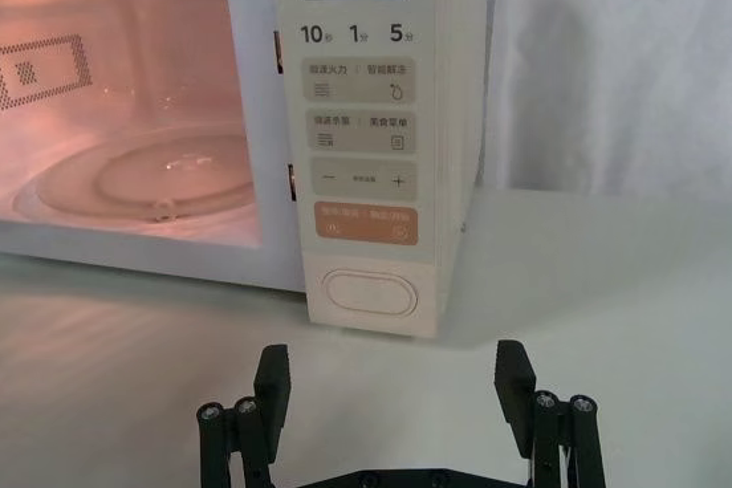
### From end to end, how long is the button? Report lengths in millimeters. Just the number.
56

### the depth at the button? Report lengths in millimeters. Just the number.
310

